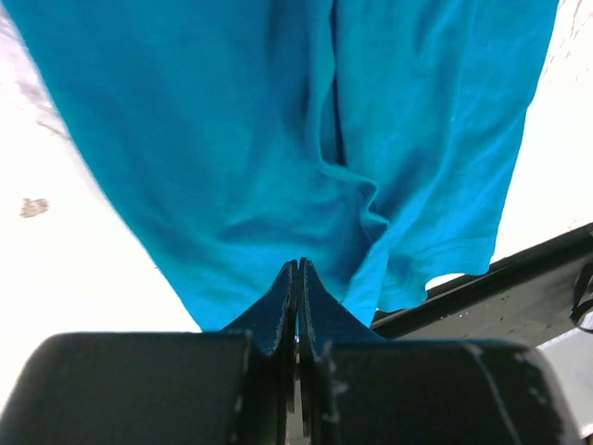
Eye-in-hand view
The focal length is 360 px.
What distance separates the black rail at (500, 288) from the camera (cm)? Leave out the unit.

29.1

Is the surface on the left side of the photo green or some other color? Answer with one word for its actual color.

White

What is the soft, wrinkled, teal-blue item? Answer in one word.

Cloth

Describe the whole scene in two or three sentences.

A rumpled piece of fabric with a raised fold lies across a pale, marked surface. A dark gripper reaches in from the bottom of the view, pointing toward the fabric. A long dark bar runs along the edge of the surface at the lower right.

